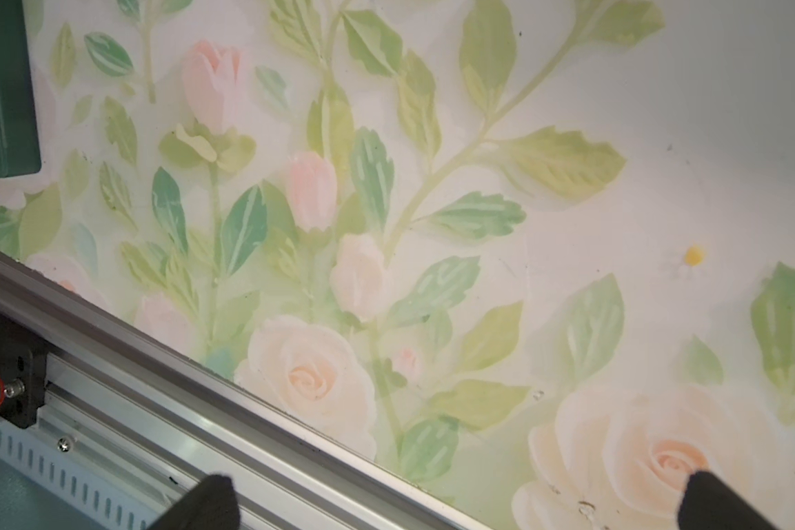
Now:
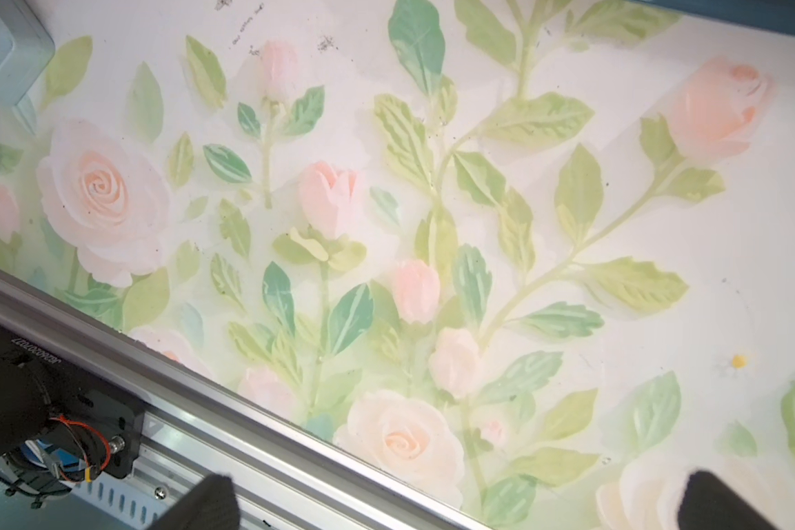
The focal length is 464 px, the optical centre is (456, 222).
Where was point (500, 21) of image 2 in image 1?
out of view
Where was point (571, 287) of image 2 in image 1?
[485, 172]
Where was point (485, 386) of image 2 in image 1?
[393, 306]
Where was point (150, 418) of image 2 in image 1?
[53, 360]
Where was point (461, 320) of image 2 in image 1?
[363, 224]
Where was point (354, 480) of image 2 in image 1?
[259, 427]
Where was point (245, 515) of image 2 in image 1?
[151, 471]
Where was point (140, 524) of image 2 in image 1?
[48, 482]
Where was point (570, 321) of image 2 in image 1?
[486, 216]
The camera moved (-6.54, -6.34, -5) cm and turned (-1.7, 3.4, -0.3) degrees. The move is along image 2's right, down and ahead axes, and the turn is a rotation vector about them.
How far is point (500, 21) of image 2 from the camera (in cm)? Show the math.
Same point in image 1: out of view, so can't triangulate
Depth by eye ≈ 24.6 cm
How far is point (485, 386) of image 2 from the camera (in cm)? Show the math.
Same point in image 1: (393, 306)
Lens distortion: small, but non-square pixels can throw off triangulation
Depth by eye ≈ 29.3 cm
